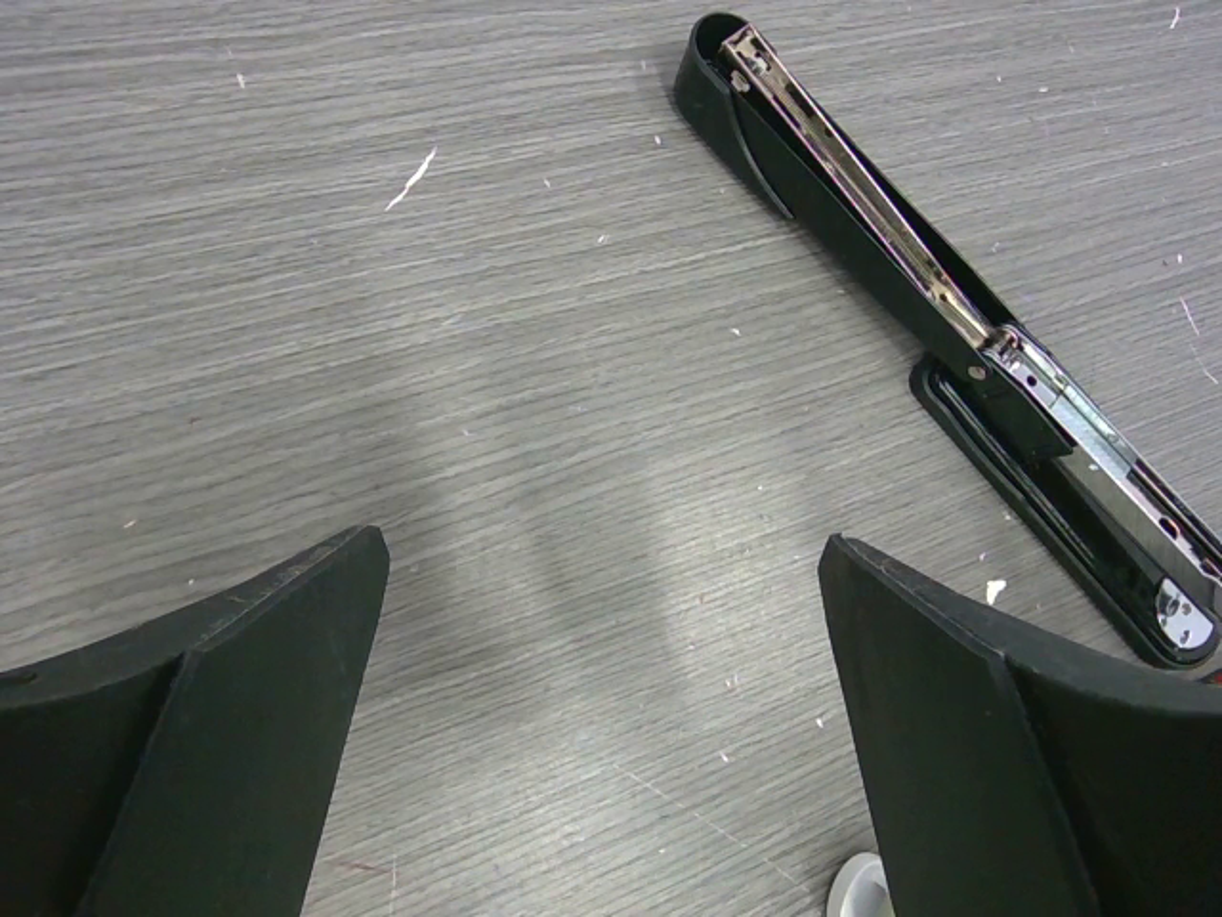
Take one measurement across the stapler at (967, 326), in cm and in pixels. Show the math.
True span ≈ 3.7 cm
Edge pixels: (911, 375), (999, 299)
Apparent span = √((999 - 911)² + (375 - 299)²) = 116 px
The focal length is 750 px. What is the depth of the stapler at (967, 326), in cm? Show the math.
Depth = focal length · true span / apparent span = 750 · 3.7 / 116 = 23.9 cm
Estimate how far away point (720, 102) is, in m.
0.240
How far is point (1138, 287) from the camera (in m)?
0.301
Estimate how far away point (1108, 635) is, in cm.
27.6
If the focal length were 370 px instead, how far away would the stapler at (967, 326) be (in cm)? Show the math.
Depth = focal length · true span / apparent span = 370 · 3.7 / 116 = 11.8 cm
